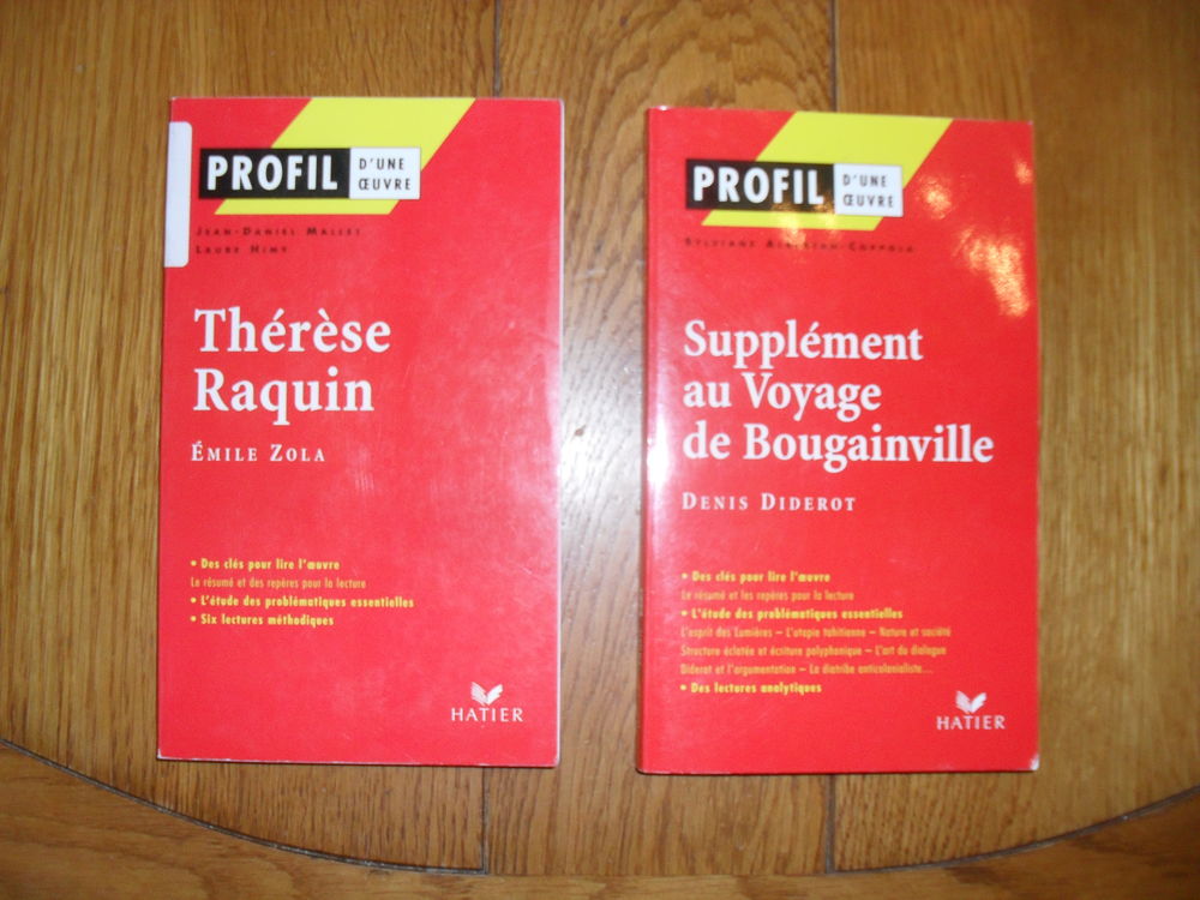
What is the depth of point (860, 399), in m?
0.331
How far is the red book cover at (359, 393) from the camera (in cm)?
33.2
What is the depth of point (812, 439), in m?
0.331
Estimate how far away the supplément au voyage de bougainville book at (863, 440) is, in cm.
33.5
